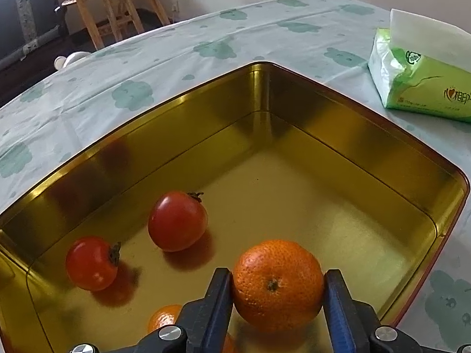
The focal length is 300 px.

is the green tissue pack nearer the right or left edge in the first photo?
right

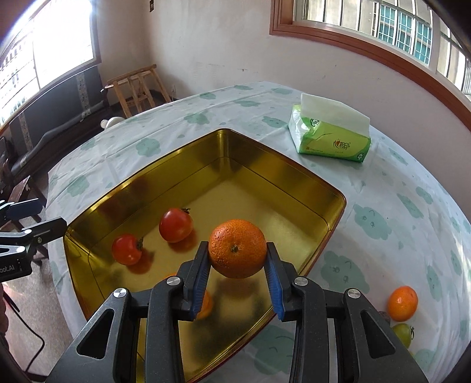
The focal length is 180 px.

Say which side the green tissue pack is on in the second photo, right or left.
right

